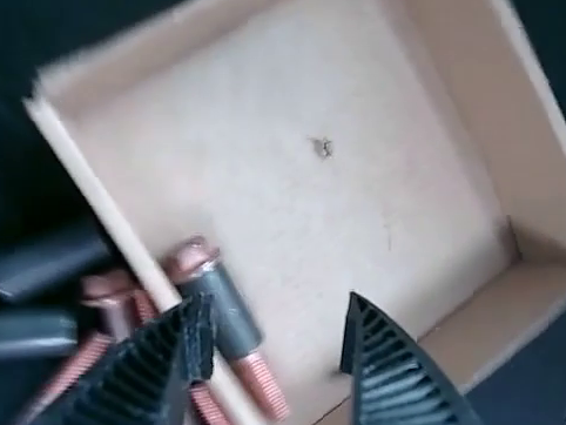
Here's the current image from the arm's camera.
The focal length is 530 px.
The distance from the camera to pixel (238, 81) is eight inches.
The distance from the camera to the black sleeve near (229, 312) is eight inches.
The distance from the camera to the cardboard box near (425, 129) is ten inches.
